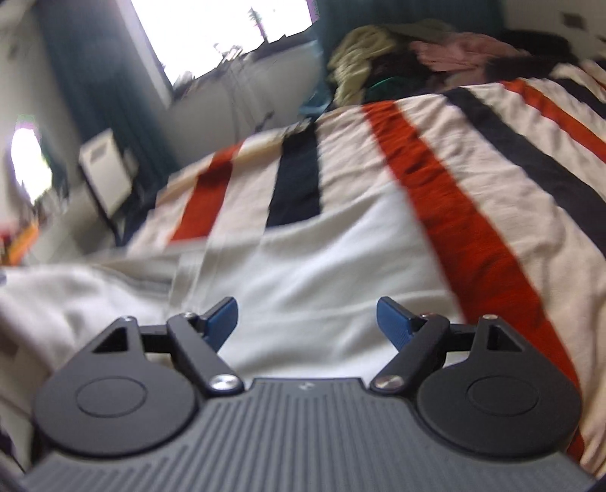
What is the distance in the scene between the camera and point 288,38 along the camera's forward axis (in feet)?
4.96

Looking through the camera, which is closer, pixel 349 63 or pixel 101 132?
pixel 349 63

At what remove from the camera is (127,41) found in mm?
1291

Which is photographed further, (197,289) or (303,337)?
(197,289)

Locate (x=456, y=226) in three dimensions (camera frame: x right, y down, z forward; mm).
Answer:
(169, -10, 288)

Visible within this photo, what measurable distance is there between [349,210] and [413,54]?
127.8cm

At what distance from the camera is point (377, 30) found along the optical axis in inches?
47.73

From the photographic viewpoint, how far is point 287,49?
151.6 centimetres

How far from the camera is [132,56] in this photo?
1369mm

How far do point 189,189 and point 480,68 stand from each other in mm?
1291

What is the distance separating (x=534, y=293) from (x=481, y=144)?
0.33 meters

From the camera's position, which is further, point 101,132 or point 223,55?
point 101,132

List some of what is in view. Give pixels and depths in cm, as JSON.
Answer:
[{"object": "striped bedspread", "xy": [473, 211], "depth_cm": 29.7}, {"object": "white sweatshirt", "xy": [314, 273], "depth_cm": 27.5}]

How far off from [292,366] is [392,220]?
169 mm

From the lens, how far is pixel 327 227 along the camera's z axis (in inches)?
12.72

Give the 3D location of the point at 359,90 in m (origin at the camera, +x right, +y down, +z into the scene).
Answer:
(0.252, -0.706, 1.220)

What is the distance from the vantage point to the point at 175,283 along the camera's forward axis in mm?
334

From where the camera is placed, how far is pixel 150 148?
67.31 inches
